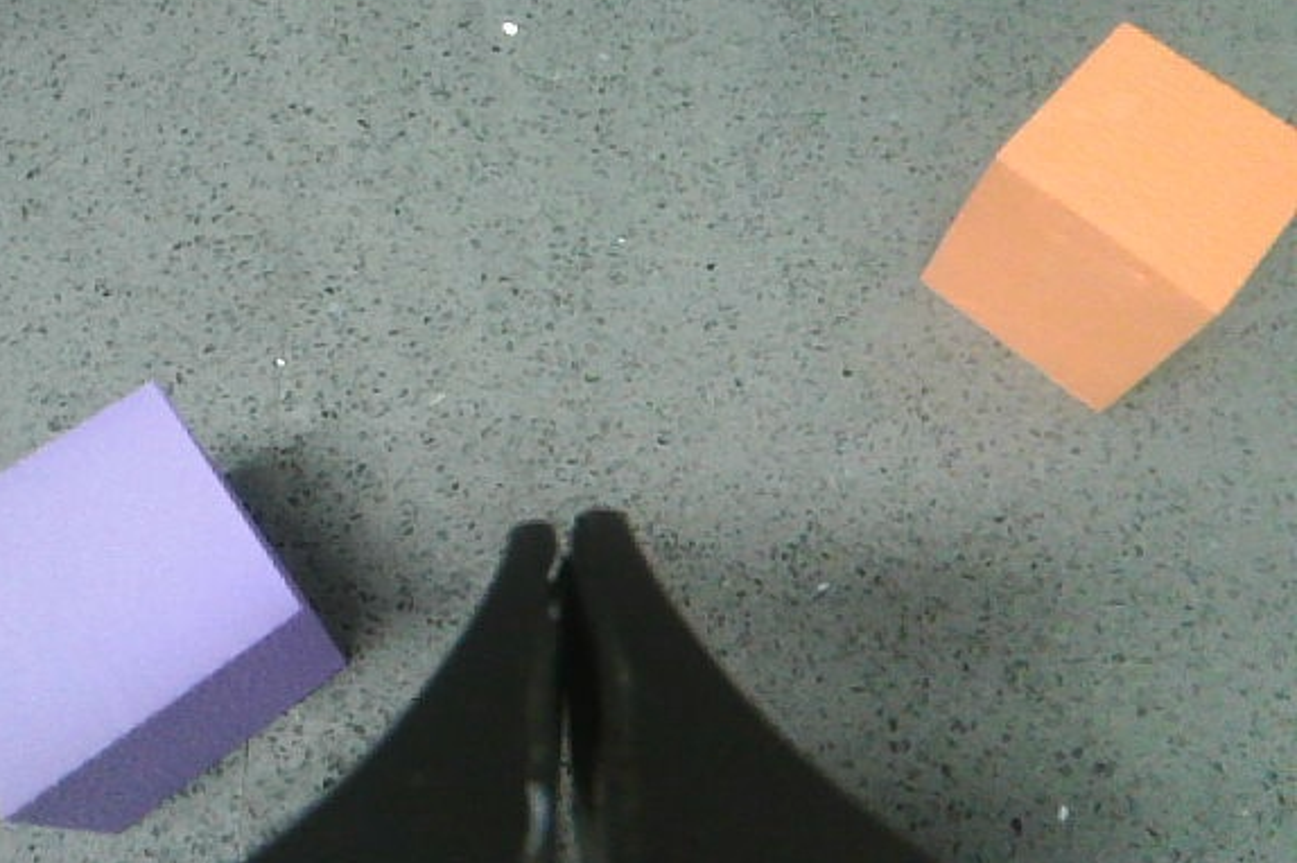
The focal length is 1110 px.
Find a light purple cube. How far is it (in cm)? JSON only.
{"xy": [109, 629], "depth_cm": 21.1}
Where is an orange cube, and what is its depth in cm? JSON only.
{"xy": [1119, 222], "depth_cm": 25.9}
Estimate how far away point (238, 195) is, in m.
0.326
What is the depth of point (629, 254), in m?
0.321
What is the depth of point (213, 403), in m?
0.296
